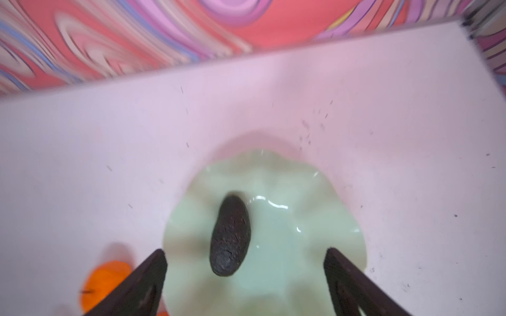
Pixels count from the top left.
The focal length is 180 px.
| breadth of the dark bumpy avocado | 1.9 inches |
| the orange seen at (109,273) camera range | 9.3 inches |
